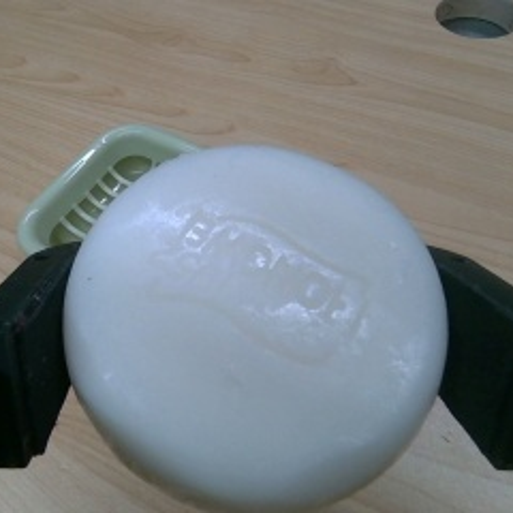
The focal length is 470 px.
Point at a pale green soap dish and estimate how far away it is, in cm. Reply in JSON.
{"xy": [127, 152], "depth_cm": 22.8}
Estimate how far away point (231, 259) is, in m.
0.08
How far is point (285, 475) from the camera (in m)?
0.07
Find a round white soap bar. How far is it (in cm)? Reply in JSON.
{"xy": [257, 317], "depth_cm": 7.2}
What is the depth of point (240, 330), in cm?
7.2
